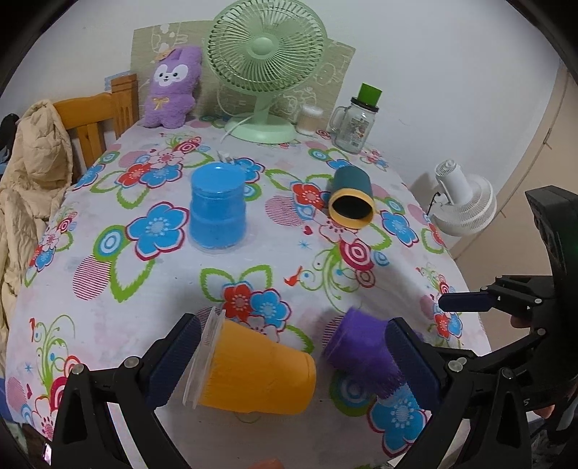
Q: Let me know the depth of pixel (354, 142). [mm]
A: 484 millimeters
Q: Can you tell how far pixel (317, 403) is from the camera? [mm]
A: 161 millimeters
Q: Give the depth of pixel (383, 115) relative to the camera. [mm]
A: 557 millimeters
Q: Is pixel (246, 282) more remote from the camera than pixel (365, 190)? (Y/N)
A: N
